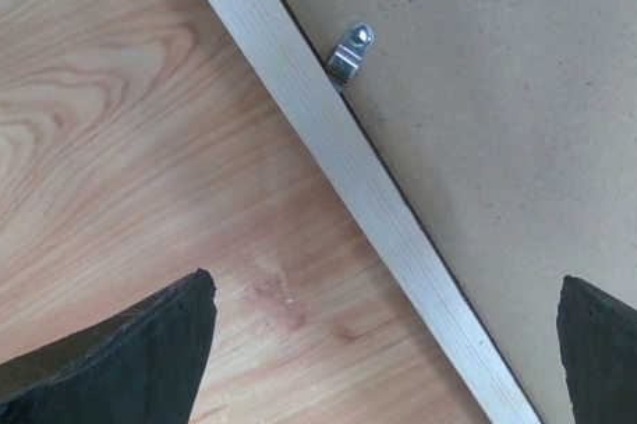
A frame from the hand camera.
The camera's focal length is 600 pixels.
Relative to the jaws, the side-to-side position of the small metal clip @ (342,64) is 0.015 m to the left.
From the viewpoint of this photo, the small metal clip @ (342,64) is 0.207 m away.
